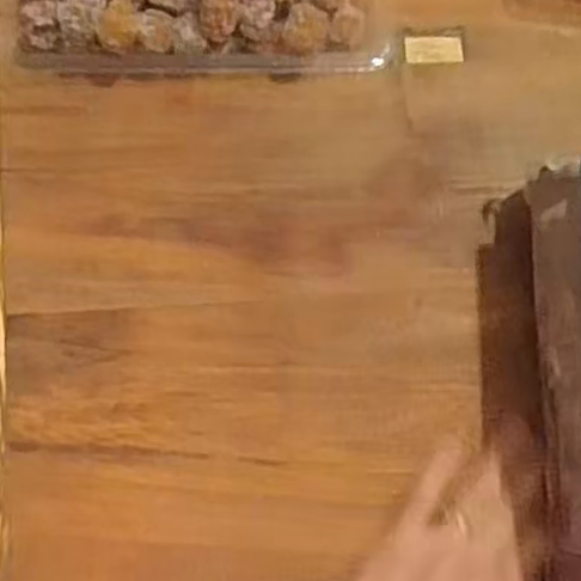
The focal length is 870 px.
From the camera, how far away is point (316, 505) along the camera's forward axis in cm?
46.7

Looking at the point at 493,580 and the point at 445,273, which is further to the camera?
the point at 445,273

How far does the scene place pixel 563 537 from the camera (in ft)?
1.439

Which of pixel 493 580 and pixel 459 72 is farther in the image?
pixel 459 72

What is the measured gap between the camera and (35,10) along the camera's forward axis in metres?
0.454

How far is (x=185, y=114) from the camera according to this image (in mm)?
487

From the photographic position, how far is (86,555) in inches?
17.89

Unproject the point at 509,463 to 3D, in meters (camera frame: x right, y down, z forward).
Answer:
(0.117, 0.092, 0.467)

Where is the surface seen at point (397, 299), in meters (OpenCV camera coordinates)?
(0.059, 0.005, 0.486)

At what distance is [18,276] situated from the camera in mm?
476

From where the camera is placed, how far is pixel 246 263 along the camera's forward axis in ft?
1.581

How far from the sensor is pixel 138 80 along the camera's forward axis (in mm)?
495

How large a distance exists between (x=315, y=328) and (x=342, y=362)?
0.024 metres

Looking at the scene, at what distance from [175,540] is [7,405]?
11.6cm

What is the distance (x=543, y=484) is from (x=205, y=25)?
0.974 feet

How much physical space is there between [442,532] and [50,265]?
10.02 inches

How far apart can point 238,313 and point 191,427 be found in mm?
67

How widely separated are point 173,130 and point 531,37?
0.214 m

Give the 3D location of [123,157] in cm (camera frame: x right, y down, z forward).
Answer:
(-9.3, -7.4, 48.2)

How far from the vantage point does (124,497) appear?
462 mm

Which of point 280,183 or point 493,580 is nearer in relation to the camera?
point 493,580
